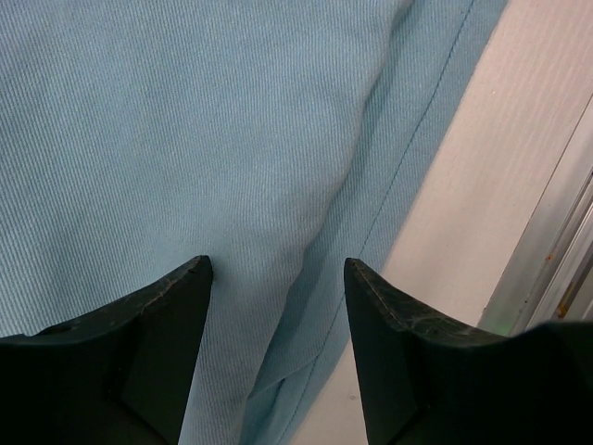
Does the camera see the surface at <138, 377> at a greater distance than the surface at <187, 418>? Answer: Nope
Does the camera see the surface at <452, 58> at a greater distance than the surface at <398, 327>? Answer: Yep
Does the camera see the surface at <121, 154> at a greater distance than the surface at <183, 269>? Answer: Yep
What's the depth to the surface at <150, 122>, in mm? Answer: Approx. 158mm
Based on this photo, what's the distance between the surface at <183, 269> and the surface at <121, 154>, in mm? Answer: Approx. 65mm
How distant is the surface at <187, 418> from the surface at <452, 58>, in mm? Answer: Approx. 198mm
